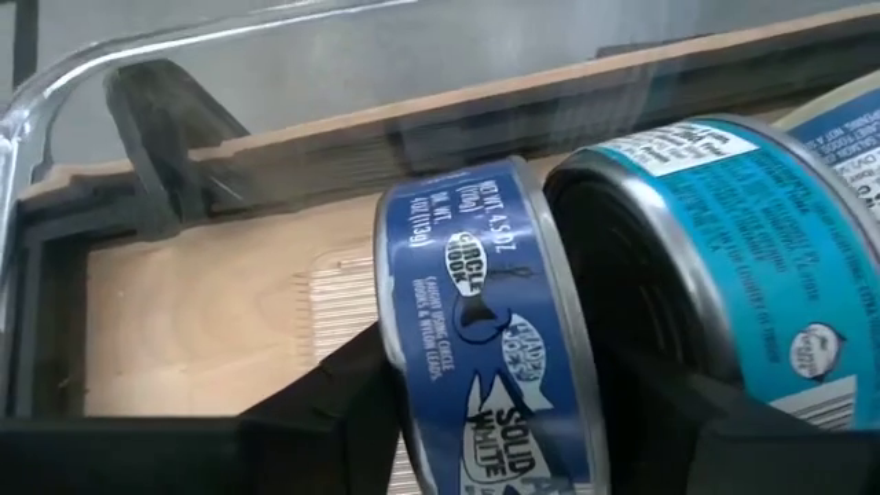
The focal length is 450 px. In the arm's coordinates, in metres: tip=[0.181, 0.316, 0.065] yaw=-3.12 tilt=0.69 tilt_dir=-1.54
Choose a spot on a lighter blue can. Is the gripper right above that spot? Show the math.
Lighter blue can: at (715, 261)
Going straight down, the gripper lands at: (485, 330)
Offset right in the picture ≈ 0.038 m
Offset up in the picture ≈ 0.006 m
Picture right, in the arm's axes = (cos(yaw), sin(yaw)) = (cos(-3.12), sin(-3.12)) = (-1.000, -0.022)
Picture up, in the arm's axes = (-sin(yaw), cos(yaw)) = (0.022, -1.000)
Move = offset right · picture right + offset up · picture up = 0.038 · (-1.000, -0.022) + 0.006 · (0.022, -1.000) = (-0.038, -0.007) m
New position = tip + move = (0.181, 0.316) + (-0.038, -0.007) = (0.143, 0.309) m
Distance to move = √((-0.038)² + (-0.007)²) = 0.039 m
Lined up (within 0.02 m)? 0.039 ≥ 0.02, so no
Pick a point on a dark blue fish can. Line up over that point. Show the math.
Dark blue fish can: at (481, 345)
Going straight down, the gripper lands at: (485, 330)
Offset right in the picture ≈ -0.003 m
Offset up in the picture ≈ -0.008 m
Picture right, in the arm's axes = (cos(yaw), sin(yaw)) = (cos(-3.12), sin(-3.12)) = (-1.000, -0.022)
Picture up, in the arm's axes = (-sin(yaw), cos(yaw)) = (0.022, -1.000)
Move = offset right · picture right + offset up · picture up = -0.003 · (-1.000, -0.022) + (-0.008) · (0.022, -1.000) = (0.003, 0.008) m
New position = tip + move = (0.181, 0.316) + (0.003, 0.008) = (0.184, 0.324) m
Distance to move = √(0.003² + 0.008²) = 0.009 m
Lined up before moving (within 0.02 m)? 0.009 < 0.02, so yes
